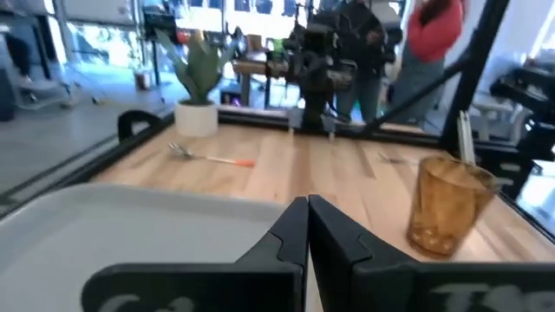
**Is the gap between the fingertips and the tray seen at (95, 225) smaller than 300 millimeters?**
no

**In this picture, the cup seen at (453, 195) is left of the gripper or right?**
right

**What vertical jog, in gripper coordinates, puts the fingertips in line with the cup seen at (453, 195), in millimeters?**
91 millimeters down

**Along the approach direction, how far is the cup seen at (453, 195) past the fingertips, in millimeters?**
roughly 188 millimeters

